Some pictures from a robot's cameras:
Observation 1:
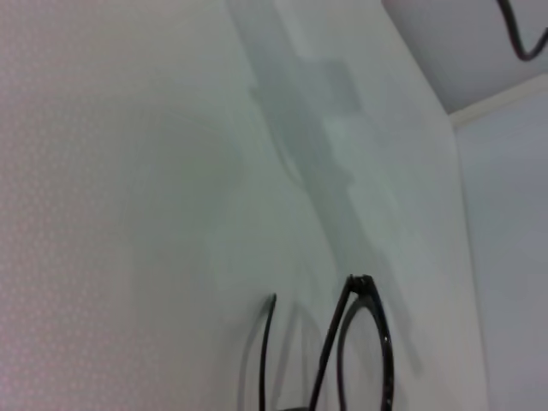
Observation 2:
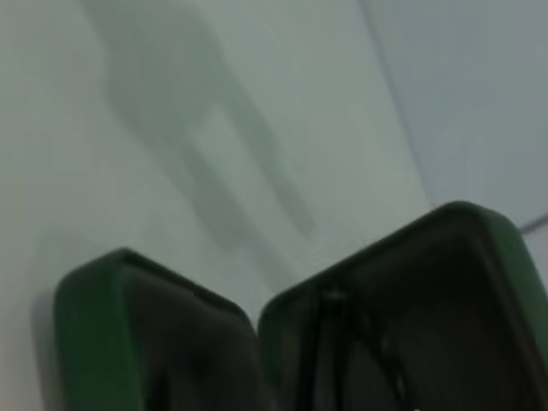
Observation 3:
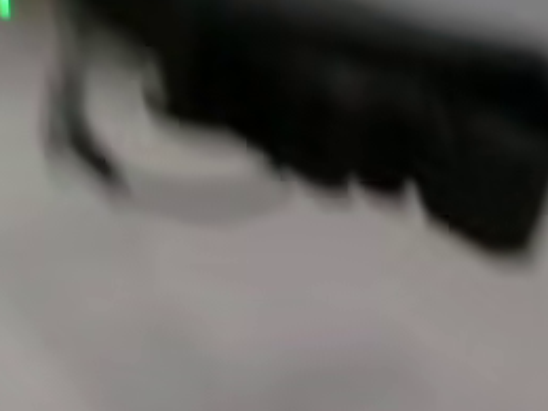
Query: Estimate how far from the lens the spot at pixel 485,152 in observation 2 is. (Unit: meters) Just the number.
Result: 0.47
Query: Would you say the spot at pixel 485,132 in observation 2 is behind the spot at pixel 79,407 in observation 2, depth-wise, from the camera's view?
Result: yes
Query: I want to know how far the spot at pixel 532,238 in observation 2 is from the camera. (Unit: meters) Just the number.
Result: 0.45
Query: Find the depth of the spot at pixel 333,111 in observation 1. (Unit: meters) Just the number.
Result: 0.34
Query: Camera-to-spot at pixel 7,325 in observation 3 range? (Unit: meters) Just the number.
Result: 0.45
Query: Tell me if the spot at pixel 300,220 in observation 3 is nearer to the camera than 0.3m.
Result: no
